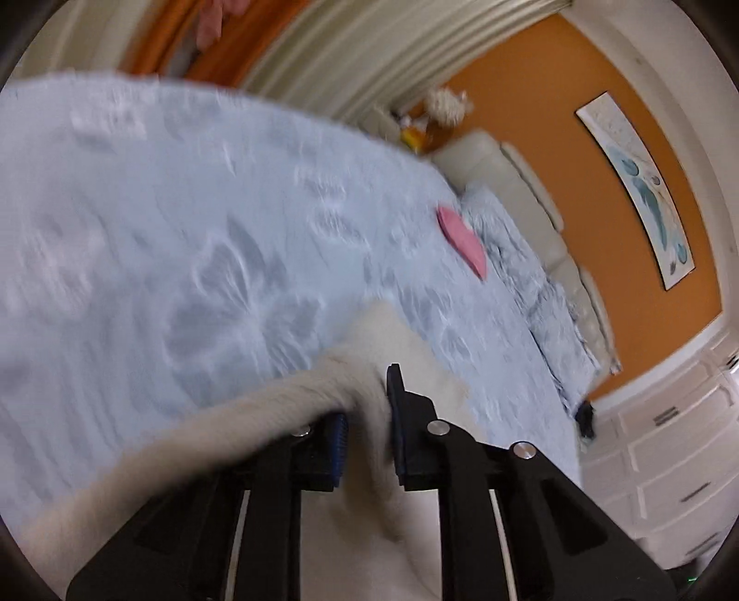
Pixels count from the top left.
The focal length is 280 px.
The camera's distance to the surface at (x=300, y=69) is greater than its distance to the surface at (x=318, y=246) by 605 millimetres.
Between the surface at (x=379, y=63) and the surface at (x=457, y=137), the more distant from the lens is the surface at (x=457, y=137).
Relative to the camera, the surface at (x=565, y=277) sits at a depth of 1403 millimetres.
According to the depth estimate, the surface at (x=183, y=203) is 179 millimetres from the camera.
